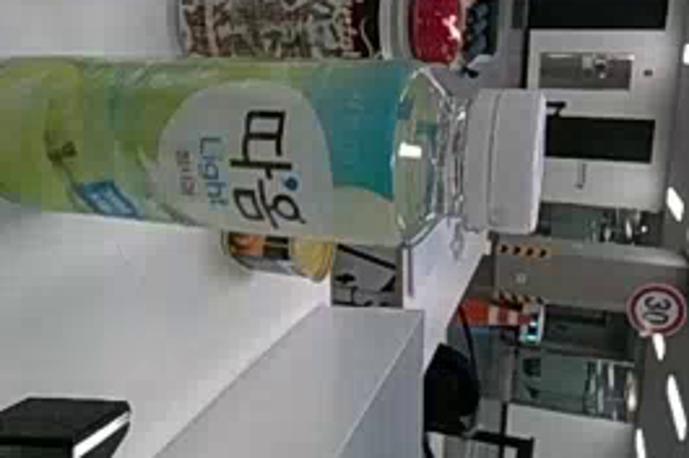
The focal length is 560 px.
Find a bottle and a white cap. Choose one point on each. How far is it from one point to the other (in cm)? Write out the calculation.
Bottle: pixel (334, 152), depth ≈ 14.7 cm
White cap: pixel (503, 180), depth ≈ 15.0 cm
Offset in the image plane ≈ 4.5 cm
Depth offset = 15.0 - 14.7 = 0.3 cm
Total distance = √(offset in the image plane² + depth offset²) = √(4.5² + 0.3²) = 4.5 cm
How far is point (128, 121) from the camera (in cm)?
16.3
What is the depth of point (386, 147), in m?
0.143
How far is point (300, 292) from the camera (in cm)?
43.0
